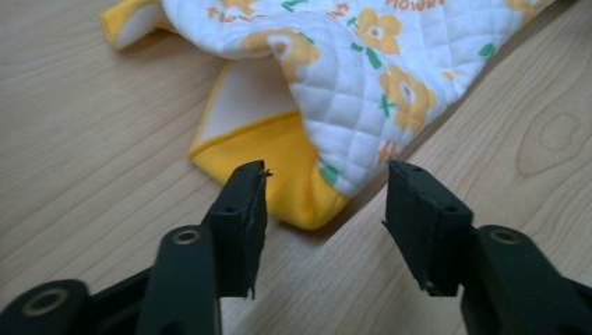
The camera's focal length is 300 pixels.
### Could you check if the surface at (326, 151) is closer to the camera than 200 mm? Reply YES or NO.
YES

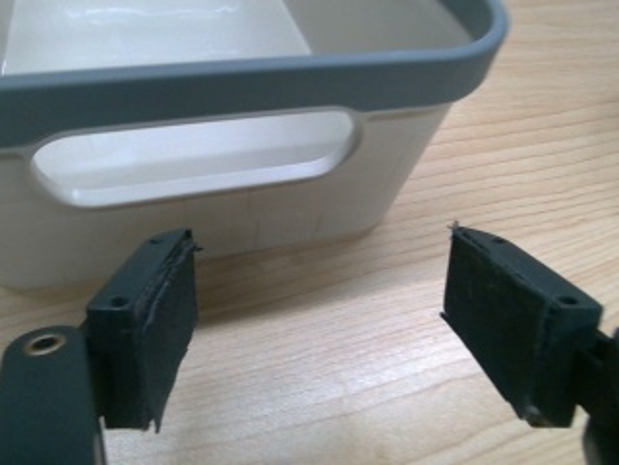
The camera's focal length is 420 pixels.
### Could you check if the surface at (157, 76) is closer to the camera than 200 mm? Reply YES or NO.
YES

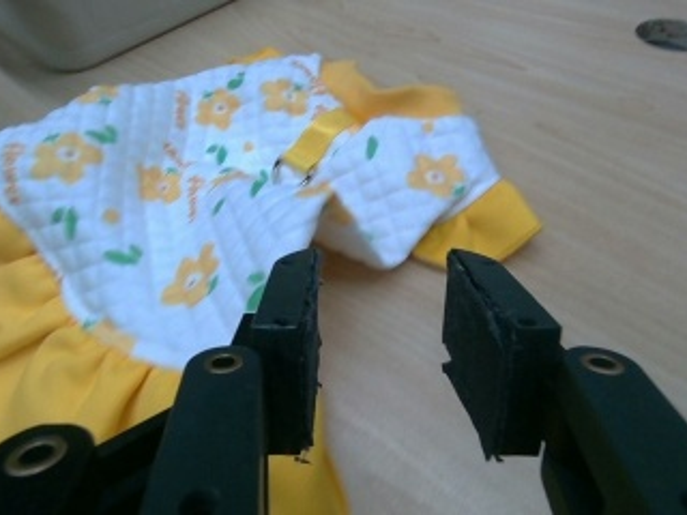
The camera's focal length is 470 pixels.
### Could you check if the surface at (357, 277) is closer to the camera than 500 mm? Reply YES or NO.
YES

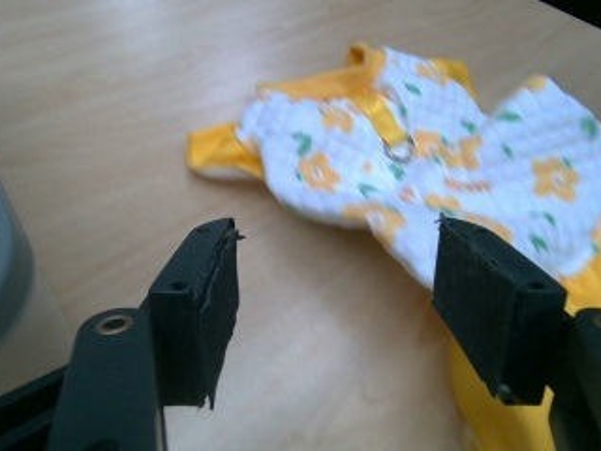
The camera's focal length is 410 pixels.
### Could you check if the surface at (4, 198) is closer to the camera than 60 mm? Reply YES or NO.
NO

